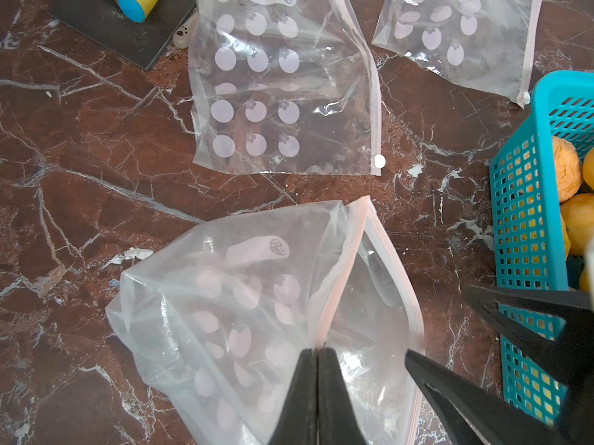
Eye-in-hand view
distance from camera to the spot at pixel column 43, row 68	12.8 inches
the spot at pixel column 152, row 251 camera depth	11.4 inches
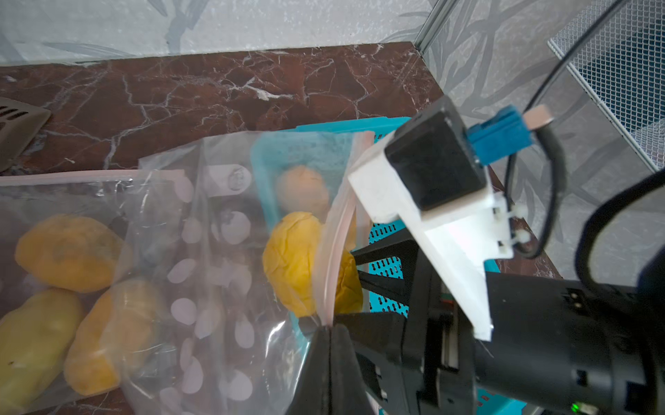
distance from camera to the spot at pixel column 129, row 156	12.6 inches
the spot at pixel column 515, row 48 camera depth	19.4 inches
